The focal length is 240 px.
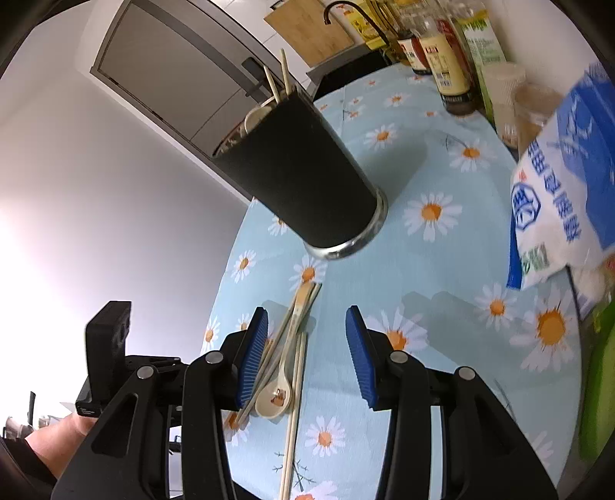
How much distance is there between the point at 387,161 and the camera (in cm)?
29.0

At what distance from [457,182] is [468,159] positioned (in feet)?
0.127

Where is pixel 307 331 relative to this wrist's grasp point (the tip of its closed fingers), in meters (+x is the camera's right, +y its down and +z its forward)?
(0.001, 0.043, 0.107)

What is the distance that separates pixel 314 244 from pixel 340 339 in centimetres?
11.2

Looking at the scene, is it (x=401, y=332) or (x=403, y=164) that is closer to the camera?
(x=401, y=332)

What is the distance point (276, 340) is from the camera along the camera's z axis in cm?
25.4

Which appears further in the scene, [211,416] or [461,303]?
[461,303]

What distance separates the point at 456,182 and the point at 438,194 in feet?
0.084

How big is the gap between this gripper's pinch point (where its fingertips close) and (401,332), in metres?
0.095

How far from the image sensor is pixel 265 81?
0.978 m

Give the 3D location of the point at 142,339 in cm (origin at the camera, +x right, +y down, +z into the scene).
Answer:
(-90.8, 46.7, 102.6)

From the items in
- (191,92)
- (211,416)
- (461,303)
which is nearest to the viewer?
(211,416)

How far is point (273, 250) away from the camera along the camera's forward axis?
35.0 centimetres

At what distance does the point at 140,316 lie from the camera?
3.452 feet

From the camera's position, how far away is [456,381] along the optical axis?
6.1 cm

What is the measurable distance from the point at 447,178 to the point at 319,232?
6.13 inches

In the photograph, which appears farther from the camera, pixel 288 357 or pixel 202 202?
pixel 202 202

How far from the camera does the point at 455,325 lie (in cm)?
14.8

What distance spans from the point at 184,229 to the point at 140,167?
532mm

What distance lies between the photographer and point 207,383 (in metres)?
0.064

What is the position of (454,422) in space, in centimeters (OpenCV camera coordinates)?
(4.7, 5.2, 4.9)

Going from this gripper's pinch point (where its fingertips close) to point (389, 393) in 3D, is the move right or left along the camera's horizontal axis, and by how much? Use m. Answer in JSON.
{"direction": "right", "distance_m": 0.027}

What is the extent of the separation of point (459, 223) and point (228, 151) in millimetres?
211

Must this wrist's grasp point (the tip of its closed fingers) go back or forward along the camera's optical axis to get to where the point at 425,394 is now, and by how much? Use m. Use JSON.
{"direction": "back", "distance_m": 0.071}

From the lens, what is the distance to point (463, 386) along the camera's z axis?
0.058 m

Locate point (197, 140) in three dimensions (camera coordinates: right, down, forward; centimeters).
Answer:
(-74.3, -79.3, 137.3)

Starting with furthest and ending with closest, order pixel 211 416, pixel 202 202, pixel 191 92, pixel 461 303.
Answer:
pixel 202 202
pixel 191 92
pixel 461 303
pixel 211 416
